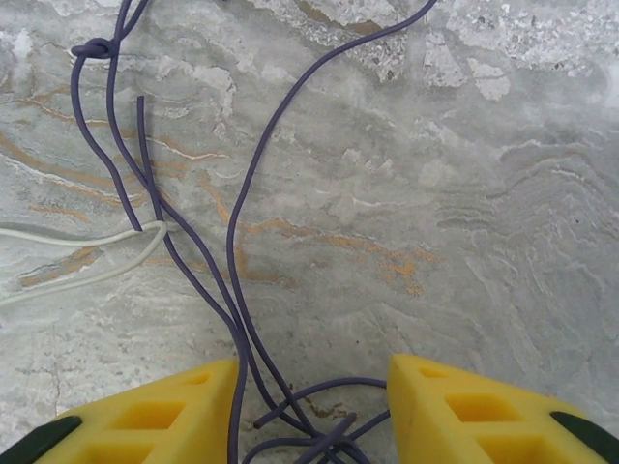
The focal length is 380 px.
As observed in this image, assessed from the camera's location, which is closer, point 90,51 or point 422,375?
point 422,375

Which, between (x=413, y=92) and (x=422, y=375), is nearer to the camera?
(x=422, y=375)

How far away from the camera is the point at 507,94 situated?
0.414 ft

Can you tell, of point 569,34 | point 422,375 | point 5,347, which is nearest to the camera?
point 422,375

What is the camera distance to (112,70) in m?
0.118

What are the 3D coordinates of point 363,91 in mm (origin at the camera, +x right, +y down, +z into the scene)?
(17, -46, 123)

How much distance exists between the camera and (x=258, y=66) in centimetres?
12.2

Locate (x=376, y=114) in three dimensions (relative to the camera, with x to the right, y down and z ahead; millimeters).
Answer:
(21, -38, 122)

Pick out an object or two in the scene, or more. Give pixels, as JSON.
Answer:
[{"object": "dark grey cable", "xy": [232, 256]}]

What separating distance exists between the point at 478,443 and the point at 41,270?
0.393ft

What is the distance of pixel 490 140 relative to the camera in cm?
12.4

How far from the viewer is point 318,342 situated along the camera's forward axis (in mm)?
113

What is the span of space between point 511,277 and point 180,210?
0.106m

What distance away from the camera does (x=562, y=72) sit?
0.421 ft

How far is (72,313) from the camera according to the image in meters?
0.110

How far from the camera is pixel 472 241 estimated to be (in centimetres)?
12.0

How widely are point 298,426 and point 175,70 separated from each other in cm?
11.6

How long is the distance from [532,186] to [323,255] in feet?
0.239
